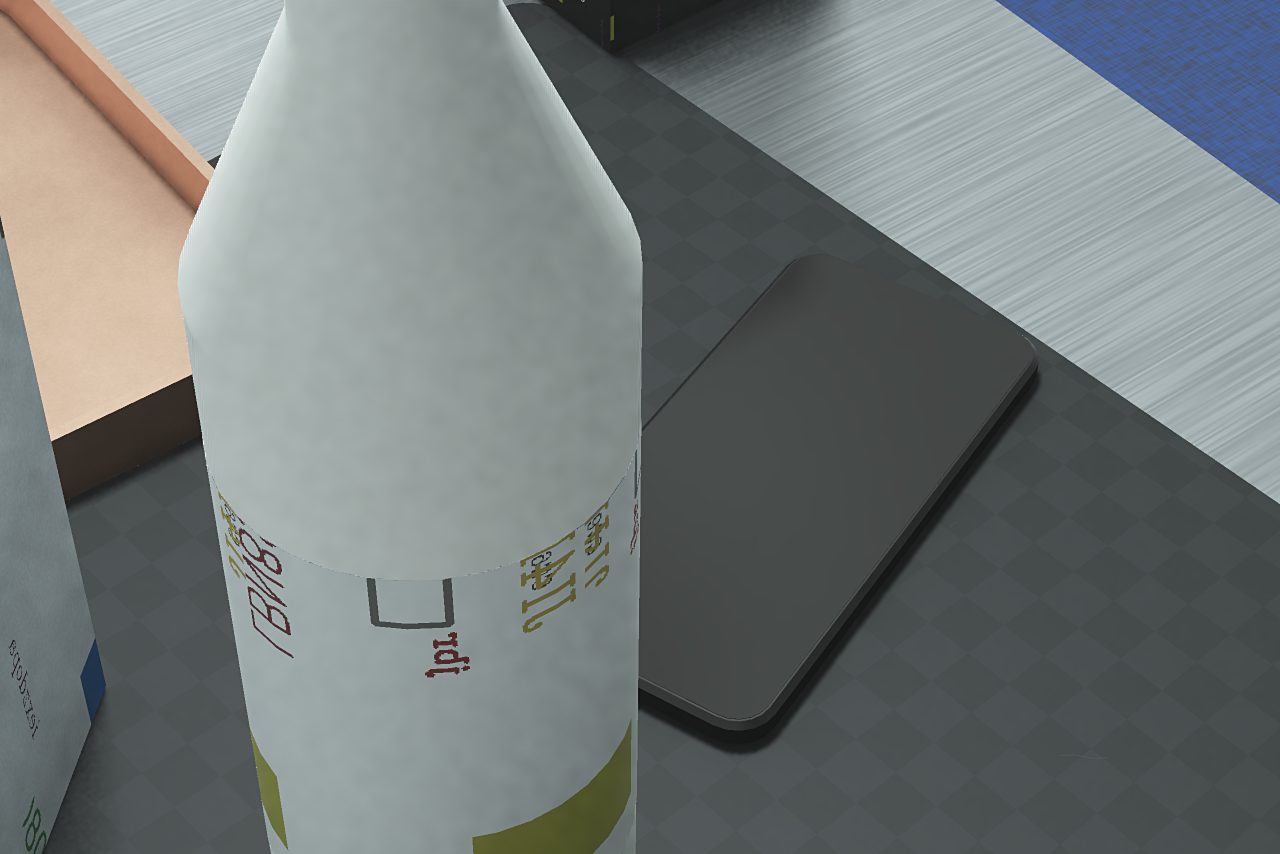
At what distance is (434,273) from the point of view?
1.262 feet

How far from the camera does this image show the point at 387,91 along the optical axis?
373mm

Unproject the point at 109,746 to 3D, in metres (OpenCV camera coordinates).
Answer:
(-0.121, 0.073, 0.581)

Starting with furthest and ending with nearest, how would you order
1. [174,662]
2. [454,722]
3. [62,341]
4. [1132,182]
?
1. [1132,182]
2. [62,341]
3. [174,662]
4. [454,722]

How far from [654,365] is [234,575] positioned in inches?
9.40

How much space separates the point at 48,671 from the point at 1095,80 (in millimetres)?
368

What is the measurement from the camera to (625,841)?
51.5 centimetres

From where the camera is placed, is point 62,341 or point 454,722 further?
point 62,341

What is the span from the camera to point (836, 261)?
2.250ft

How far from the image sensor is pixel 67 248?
2.280 feet

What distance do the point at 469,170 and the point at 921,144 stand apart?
1.221 feet

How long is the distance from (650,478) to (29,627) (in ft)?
0.538

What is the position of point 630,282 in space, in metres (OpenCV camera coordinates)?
(-0.002, -0.023, 0.413)

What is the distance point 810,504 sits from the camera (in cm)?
62.4

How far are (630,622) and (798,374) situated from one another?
19.8 cm

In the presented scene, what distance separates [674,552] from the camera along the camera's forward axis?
2.011ft

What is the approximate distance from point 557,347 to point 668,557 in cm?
21.9

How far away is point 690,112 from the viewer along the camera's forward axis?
0.743m

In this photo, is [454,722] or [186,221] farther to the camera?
[186,221]

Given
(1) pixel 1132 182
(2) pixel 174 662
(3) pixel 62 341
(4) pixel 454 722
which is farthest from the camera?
(1) pixel 1132 182

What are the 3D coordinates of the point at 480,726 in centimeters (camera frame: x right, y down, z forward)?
(-2.8, 5.3, 44.9)

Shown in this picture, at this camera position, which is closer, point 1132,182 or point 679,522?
point 679,522

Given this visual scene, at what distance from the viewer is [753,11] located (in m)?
0.778
